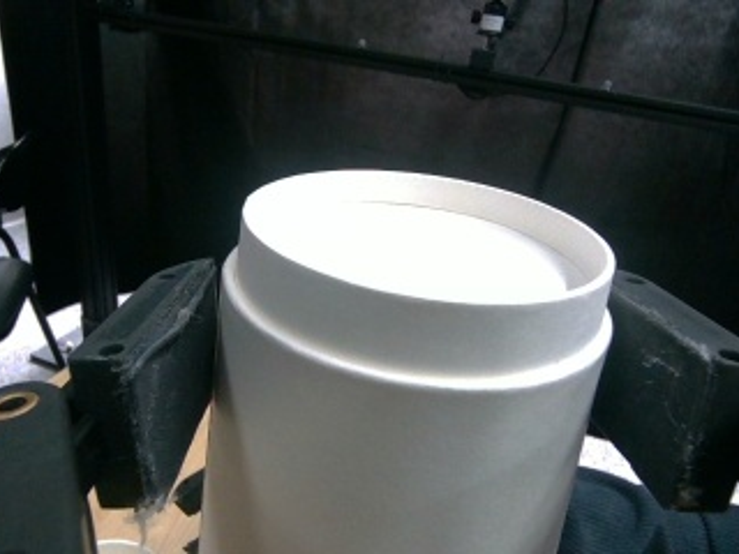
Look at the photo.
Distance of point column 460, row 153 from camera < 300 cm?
Yep
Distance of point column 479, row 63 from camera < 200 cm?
Yep
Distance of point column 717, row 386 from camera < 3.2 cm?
Nope
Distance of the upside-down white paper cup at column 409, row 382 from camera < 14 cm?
Yep
